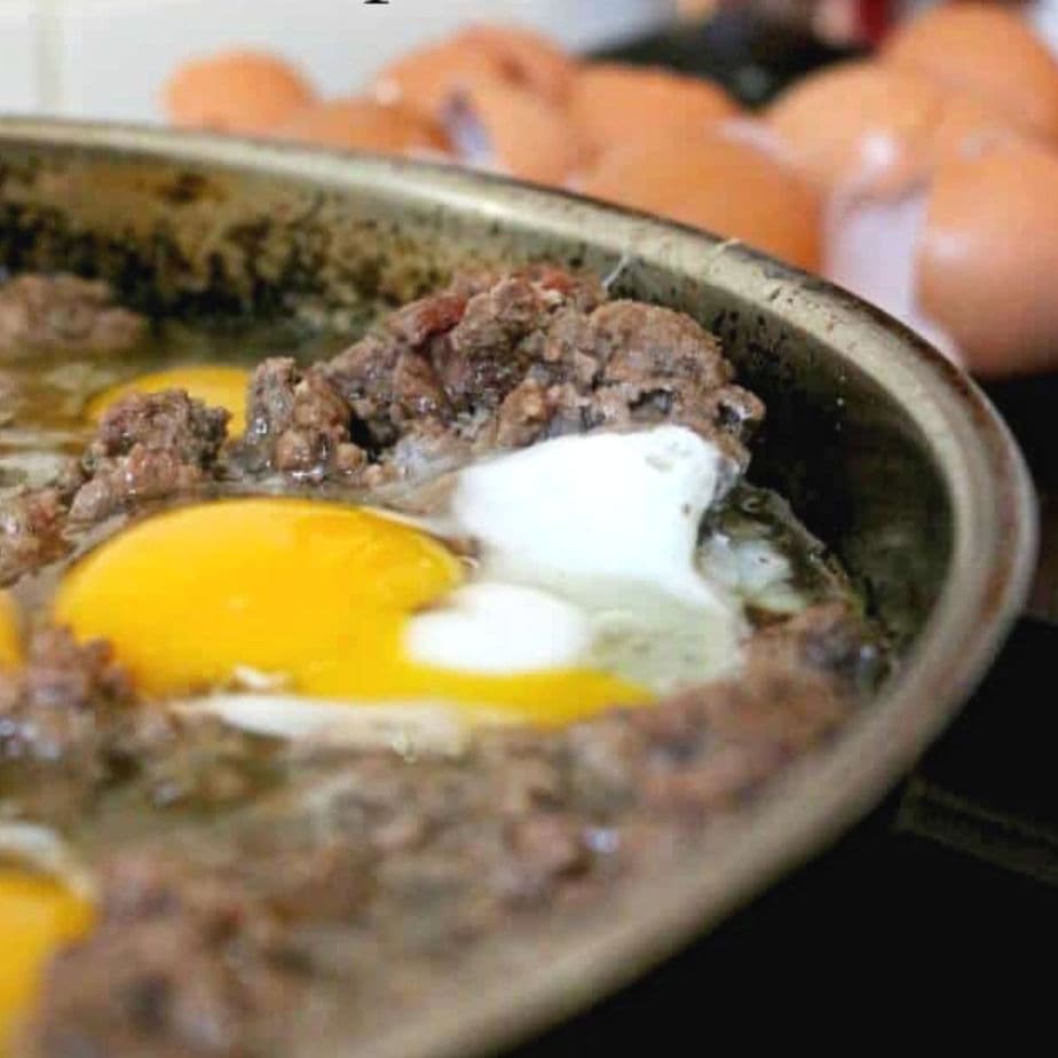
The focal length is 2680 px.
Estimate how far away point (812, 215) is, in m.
0.481
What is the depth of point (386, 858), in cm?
26.4
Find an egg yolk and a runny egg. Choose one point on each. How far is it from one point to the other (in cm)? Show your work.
Egg yolk: at (293, 608), depth: about 30.8 cm
Runny egg: at (427, 592), depth: about 31.2 cm
Gap in the image plane: about 1.5 cm
Depth gap = 31.2 - 30.8 = 0.4 cm
Total distance = sqrt(gap in the image plane^2 + depth gap^2) = sqrt(1.5^2 + 0.4^2) = 1.6 cm
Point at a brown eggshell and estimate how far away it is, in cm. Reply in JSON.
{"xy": [717, 191], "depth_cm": 47.2}
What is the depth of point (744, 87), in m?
0.651
